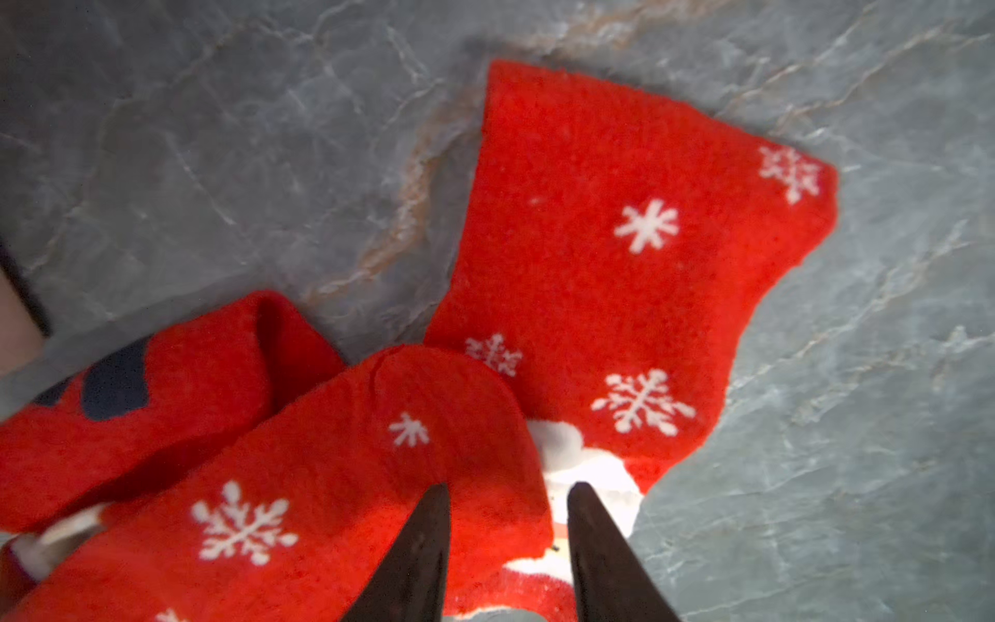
If a scanner read the photo column by column starting from the right, which would it reach first: the red Santa sock at (640, 218) or the snowflake sock at (264, 540)?
The red Santa sock
With pixel x growing to the right, is the x of the red Santa sock at (640, 218) minus the x of the snowflake sock at (264, 540) negative or positive?
Positive
